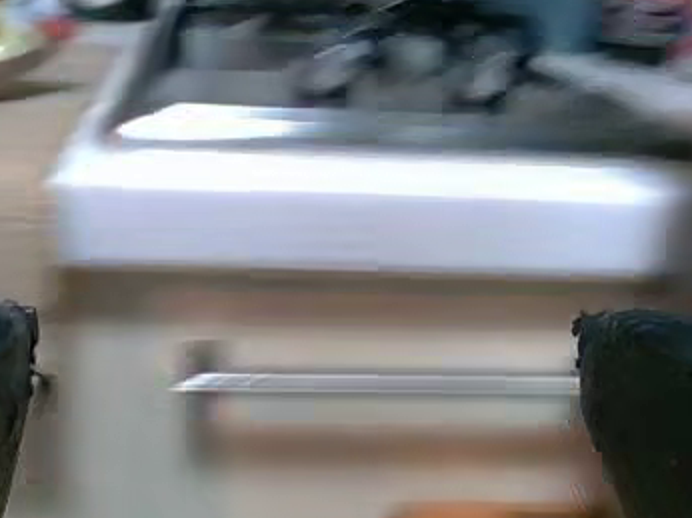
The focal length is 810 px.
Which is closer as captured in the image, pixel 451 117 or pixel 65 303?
pixel 65 303

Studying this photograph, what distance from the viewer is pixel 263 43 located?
524mm

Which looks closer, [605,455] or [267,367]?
[605,455]

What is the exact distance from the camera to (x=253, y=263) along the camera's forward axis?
318mm

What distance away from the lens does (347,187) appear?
1.038 feet

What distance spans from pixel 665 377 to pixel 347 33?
44.4cm

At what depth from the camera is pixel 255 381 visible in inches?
13.53

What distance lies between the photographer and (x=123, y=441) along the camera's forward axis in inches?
14.01

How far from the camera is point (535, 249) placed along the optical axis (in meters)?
0.34

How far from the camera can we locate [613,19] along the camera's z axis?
683 millimetres

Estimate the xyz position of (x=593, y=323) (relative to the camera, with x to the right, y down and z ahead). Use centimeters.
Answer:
(3.1, 0.8, 10.6)

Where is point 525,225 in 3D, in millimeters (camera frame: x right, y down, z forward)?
(70, -14, 331)

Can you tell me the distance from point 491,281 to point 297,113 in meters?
0.11

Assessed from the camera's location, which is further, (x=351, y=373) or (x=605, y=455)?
(x=351, y=373)

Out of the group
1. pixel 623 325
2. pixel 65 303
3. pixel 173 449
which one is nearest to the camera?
pixel 623 325

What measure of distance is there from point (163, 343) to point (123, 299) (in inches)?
1.05

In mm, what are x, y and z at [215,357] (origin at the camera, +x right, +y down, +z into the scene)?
(-56, 42, 343)

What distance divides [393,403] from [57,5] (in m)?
0.57

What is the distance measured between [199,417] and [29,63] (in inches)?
7.64

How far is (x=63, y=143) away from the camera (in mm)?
329

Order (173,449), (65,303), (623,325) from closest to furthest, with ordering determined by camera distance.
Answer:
(623,325)
(65,303)
(173,449)

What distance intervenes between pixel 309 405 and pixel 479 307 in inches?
3.33

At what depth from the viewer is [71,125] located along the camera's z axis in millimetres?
358
